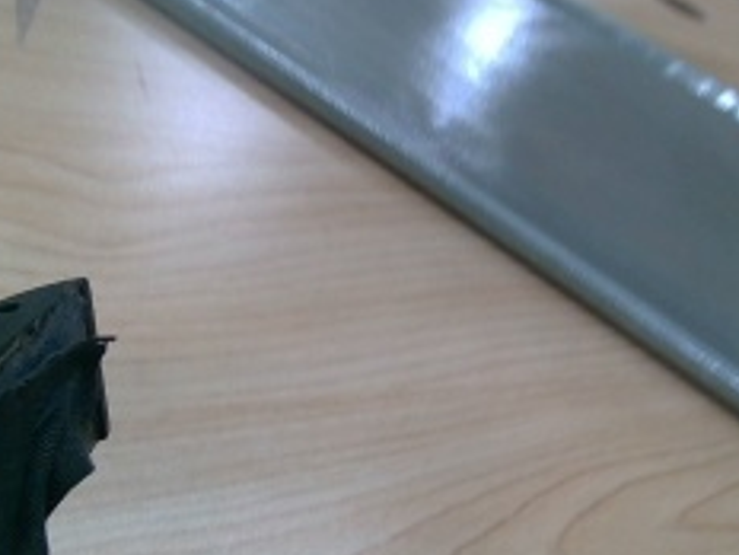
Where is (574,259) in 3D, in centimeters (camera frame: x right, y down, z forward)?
(6.8, -0.6, 22.8)

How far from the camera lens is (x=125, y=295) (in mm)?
153

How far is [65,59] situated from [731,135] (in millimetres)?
329

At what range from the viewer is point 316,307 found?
172 millimetres

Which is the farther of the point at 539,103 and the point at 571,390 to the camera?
the point at 539,103

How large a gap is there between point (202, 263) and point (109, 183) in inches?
1.35

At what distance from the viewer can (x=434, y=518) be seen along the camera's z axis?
140mm

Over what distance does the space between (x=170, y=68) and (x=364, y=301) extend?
0.11m

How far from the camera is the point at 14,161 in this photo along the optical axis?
0.17 meters

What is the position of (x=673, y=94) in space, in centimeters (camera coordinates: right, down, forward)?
(17.0, -10.2, 38.6)

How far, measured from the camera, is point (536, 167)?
266 mm

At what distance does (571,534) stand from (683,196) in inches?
7.64

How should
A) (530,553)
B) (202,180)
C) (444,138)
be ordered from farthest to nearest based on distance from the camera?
(444,138), (202,180), (530,553)

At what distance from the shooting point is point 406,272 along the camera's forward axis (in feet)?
0.64

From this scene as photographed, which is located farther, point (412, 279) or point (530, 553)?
point (412, 279)

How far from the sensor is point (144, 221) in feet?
0.56

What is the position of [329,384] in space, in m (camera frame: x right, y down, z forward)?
(-0.009, 0.024, 0.156)

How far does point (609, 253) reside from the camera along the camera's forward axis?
239 mm

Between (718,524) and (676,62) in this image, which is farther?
(676,62)

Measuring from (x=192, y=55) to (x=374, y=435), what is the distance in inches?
6.08

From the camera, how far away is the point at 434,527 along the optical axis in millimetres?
138

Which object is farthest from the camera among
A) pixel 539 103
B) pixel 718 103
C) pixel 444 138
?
pixel 718 103

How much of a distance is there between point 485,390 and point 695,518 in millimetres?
59
